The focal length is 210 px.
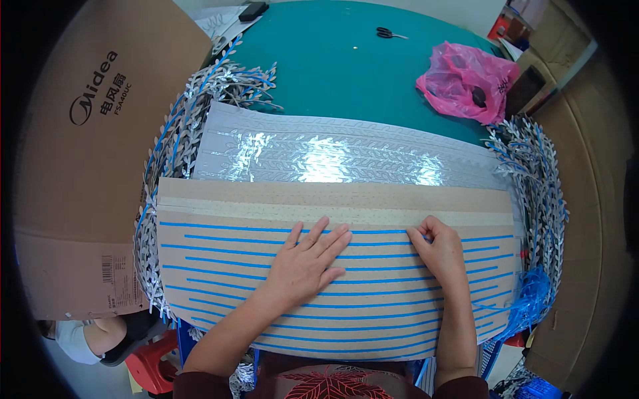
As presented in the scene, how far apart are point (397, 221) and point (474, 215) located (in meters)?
0.19

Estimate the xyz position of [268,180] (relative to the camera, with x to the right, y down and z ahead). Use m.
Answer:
(-0.112, -0.047, 0.396)

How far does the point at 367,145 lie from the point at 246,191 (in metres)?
0.26

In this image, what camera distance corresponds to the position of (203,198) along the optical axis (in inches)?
14.44

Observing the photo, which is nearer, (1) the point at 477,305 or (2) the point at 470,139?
(1) the point at 477,305

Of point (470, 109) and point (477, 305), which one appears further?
point (470, 109)

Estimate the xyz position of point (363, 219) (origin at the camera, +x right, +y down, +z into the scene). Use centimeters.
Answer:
(7.2, 2.9, 37.2)

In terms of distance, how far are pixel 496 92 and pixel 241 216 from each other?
2.190 feet

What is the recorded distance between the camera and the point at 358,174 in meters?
0.39

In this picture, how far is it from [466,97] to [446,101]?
97mm

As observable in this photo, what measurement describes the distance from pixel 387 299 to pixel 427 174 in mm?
259

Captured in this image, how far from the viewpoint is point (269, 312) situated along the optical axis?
278 mm

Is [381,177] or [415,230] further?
[381,177]

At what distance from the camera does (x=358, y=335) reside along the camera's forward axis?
311mm

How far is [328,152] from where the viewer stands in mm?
403

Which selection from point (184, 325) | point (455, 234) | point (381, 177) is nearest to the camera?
point (455, 234)

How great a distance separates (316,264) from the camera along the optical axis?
1.077ft

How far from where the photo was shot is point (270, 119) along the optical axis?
1.387 ft

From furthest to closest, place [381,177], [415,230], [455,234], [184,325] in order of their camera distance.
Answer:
[184,325] > [381,177] > [415,230] > [455,234]

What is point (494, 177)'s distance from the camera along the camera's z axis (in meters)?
0.37

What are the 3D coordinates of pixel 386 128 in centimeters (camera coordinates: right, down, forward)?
(13.5, -16.3, 40.9)

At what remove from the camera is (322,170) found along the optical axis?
1.289 ft

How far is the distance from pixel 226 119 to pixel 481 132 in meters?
0.64
